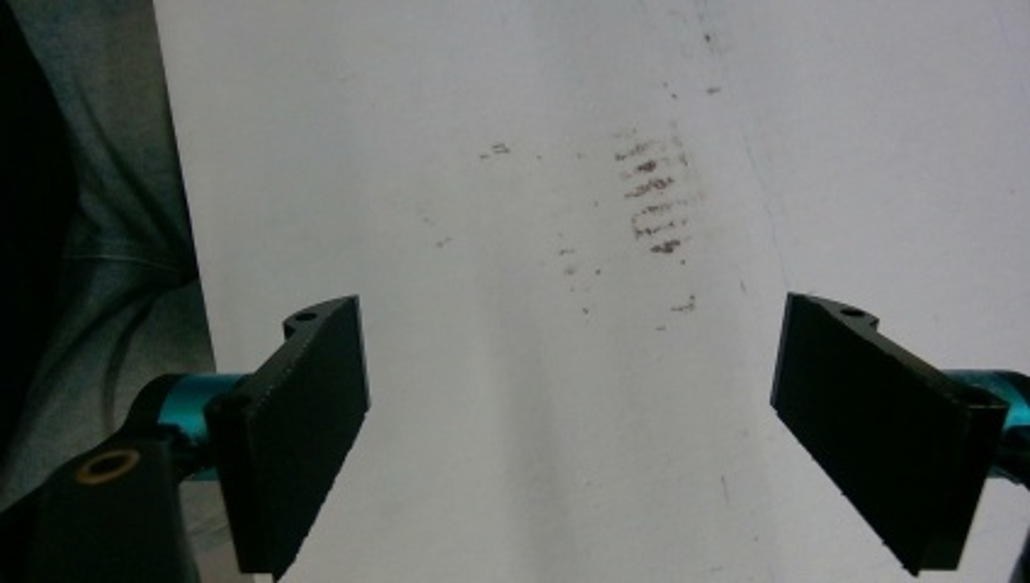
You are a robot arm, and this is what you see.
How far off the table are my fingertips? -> 162 millimetres.
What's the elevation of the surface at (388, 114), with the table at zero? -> 0 millimetres.
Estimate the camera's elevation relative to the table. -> 274 millimetres.
